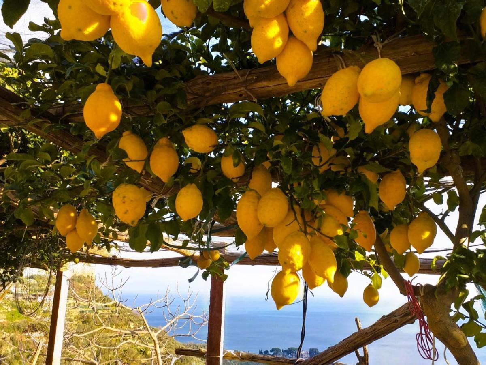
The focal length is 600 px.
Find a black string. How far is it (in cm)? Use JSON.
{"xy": [303, 319], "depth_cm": 300.9}
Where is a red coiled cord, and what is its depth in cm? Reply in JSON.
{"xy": [425, 330], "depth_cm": 247.7}
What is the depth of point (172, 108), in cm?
226.3
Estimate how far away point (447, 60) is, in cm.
178.1
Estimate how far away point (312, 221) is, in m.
2.289
